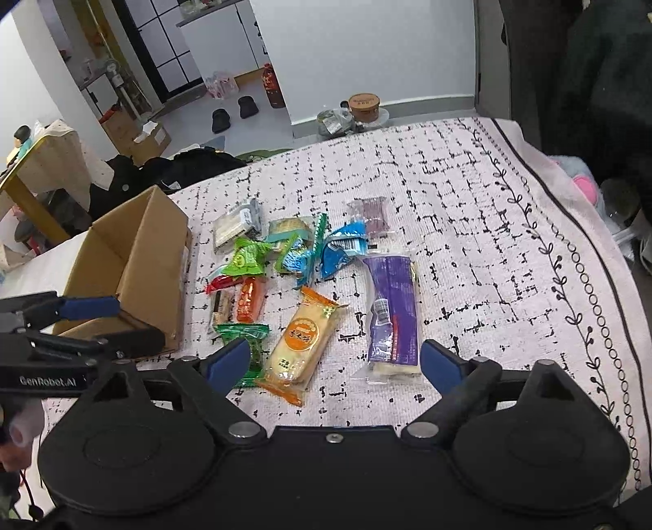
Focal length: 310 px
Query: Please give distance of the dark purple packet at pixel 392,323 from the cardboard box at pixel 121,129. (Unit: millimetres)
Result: Approximately 2087 mm.
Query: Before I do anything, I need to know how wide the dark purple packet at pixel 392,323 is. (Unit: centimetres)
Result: Roughly 3.9 cm.
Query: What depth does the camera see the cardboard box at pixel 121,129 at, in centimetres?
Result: The depth is 144.7 cm.
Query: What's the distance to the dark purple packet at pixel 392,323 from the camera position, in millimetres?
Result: Close to 238 mm.
